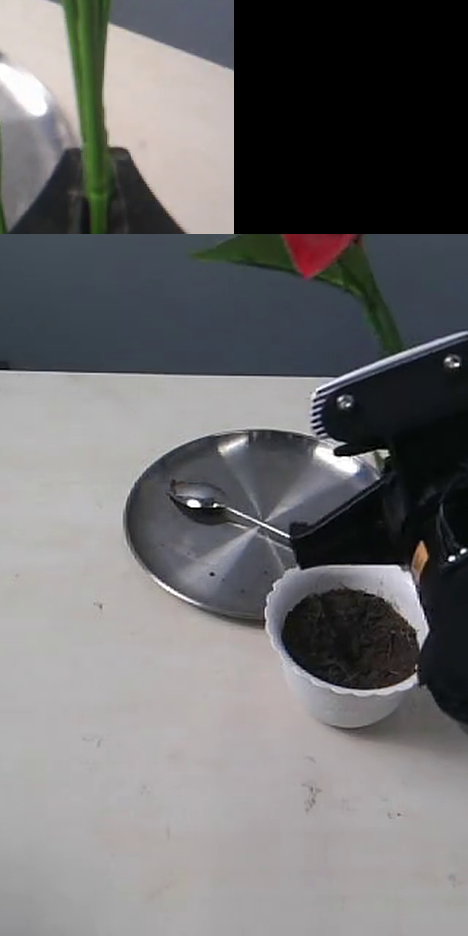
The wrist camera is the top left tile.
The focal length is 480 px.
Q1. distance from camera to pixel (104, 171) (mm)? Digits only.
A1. 103

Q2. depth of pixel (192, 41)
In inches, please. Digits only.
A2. 30.1

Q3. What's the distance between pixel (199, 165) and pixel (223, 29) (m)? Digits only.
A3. 0.356

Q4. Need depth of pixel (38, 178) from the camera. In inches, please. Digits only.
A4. 14.3

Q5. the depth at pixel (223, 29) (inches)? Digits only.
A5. 29.2

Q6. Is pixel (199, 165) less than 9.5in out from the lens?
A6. Nope.

